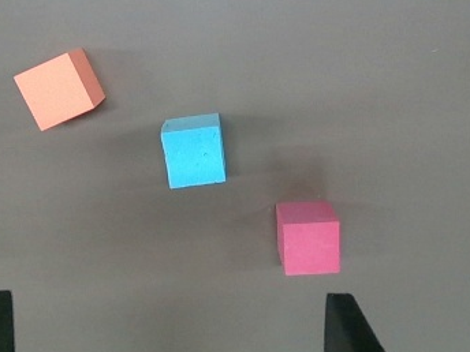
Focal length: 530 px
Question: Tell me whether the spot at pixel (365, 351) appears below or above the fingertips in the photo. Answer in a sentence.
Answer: The spot at pixel (365, 351) appears below the fingertips in the photo.

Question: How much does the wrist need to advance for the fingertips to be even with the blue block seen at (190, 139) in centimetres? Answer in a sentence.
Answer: The remaining forward travel before the fingers are even with the blue block seen at (190, 139) is 35.7 cm.

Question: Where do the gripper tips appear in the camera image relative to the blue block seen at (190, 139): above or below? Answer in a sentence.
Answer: In the camera image, the gripper tips are below the blue block seen at (190, 139).

